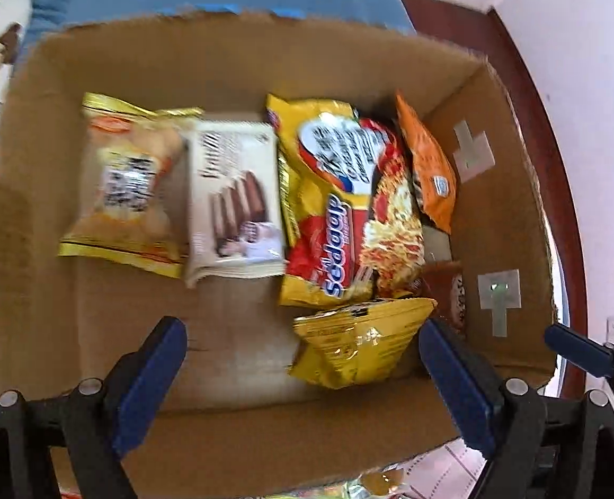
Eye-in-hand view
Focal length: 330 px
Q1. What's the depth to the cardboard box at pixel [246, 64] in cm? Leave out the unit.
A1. 18.5

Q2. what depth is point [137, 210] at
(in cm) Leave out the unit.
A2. 17.5

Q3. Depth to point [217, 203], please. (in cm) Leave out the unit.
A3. 20.3

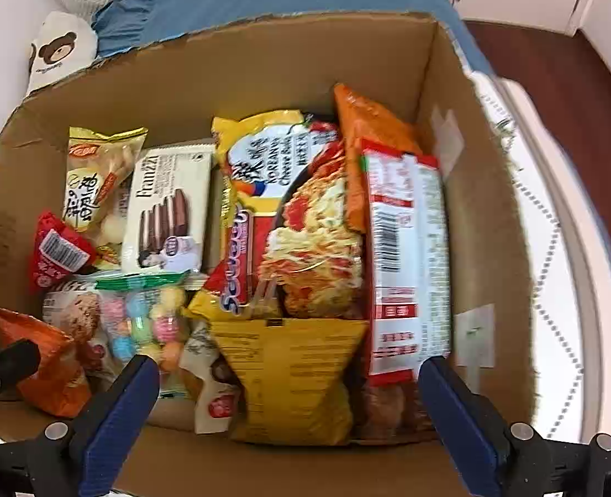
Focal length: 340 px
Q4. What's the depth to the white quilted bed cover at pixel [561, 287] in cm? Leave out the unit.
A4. 18.3

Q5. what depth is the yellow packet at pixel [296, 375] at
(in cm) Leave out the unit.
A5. 15.6

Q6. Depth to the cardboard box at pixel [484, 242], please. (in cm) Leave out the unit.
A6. 14.7

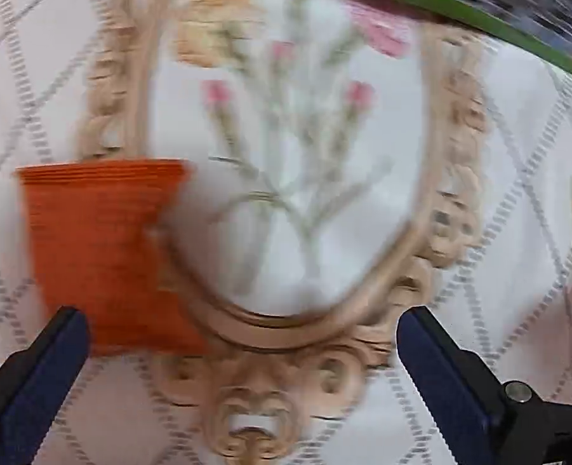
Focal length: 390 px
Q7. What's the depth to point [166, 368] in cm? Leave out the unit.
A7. 15.9

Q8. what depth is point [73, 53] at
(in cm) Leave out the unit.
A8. 14.9

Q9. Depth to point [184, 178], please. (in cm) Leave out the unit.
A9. 15.6

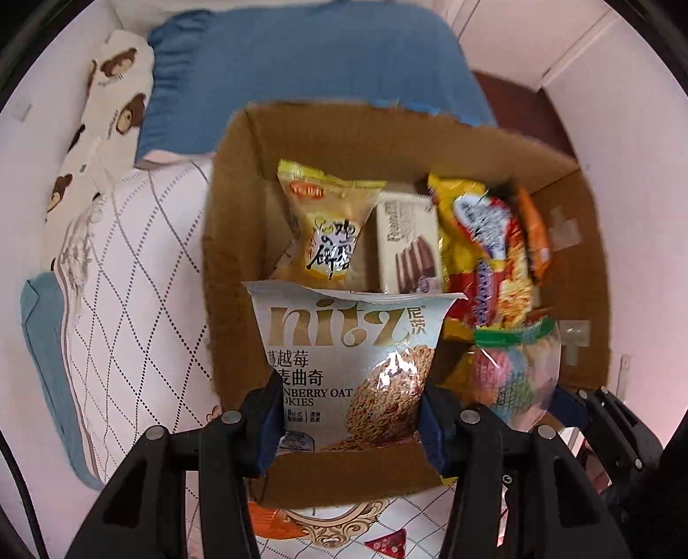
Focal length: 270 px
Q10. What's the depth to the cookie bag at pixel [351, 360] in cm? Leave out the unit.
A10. 8.6

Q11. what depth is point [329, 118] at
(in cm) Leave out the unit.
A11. 15.4

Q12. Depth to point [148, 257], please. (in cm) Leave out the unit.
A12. 22.1

